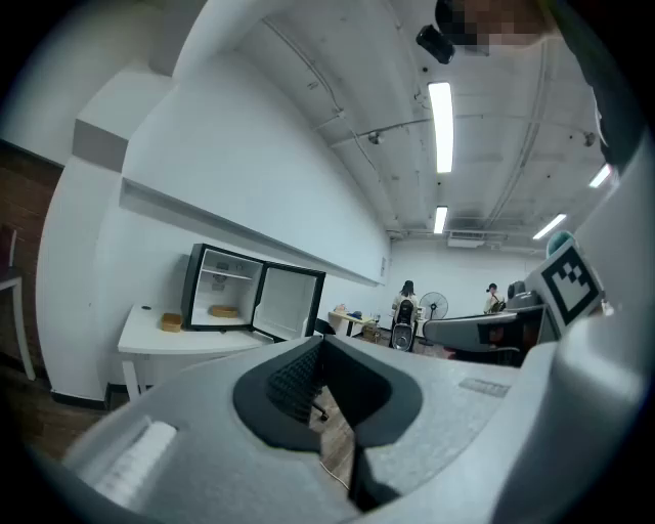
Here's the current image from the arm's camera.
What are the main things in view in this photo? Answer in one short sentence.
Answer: A white table with a small open-doored cabinet, a fan, people in the background, ceiling lights, a black-and-white square marker and part of the gripper are in view.
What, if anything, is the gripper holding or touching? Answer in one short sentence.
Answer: The gripper doesn't appear to be holding or touching anything.
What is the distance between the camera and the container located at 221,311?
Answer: 0.86 m.
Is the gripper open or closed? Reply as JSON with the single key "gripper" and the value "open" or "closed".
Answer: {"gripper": "open"}
